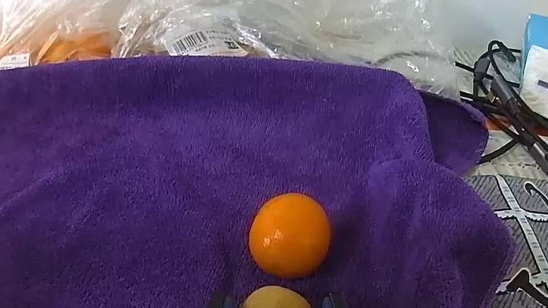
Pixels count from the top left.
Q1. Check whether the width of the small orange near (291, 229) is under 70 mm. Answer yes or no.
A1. yes

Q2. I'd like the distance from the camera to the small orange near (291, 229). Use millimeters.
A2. approx. 134 mm

